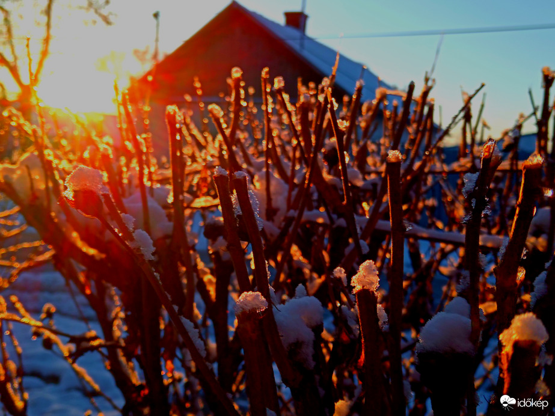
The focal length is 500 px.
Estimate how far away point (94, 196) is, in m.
0.29
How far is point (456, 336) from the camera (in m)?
0.27
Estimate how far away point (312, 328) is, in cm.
32.9
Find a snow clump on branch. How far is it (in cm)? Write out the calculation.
Pixel: (250, 302)
Opposite edges: (233, 306), (266, 300)
Span in pixels = √((266 − 233)² + (306 − 300)²) = 34 px
Actual span ≈ 1.8 cm
Distance from the camera = focal length × actual span / span in pixels = 500 × 1.8 / 34 = 26.5 cm
